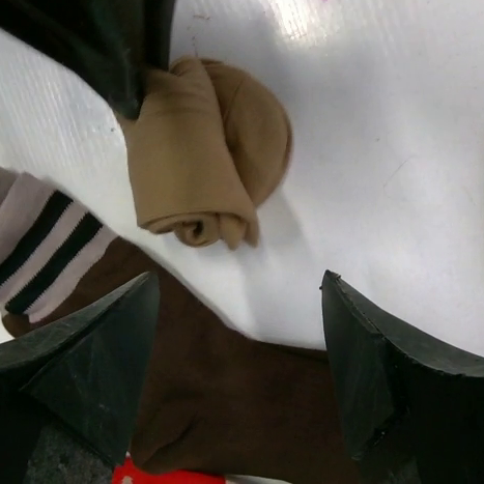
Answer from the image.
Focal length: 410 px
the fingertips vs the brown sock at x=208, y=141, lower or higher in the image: lower
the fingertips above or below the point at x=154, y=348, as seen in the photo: above
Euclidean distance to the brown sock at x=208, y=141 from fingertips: 5.9 cm
